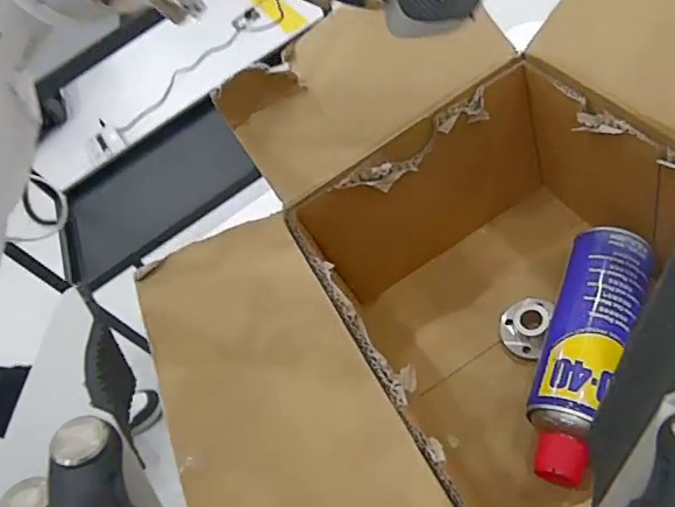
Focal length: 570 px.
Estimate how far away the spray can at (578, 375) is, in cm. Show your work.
Real size ~ 19.2 cm
Endpoints: (547, 480), (622, 230)
Size in pixels = sqrt((622 - 547)**2 + (480 - 230)**2) = 261 px
Depth = focal length * real size / size in pixels = 570 * 19.2 / 261 = 41.9 cm
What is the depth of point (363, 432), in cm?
30.7
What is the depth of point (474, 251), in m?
0.551
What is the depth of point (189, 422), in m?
0.324
